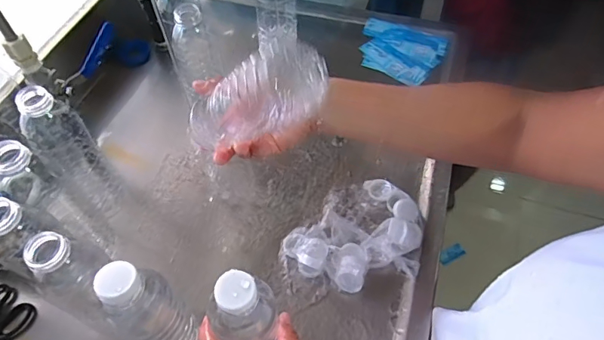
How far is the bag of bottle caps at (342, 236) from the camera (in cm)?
55.6
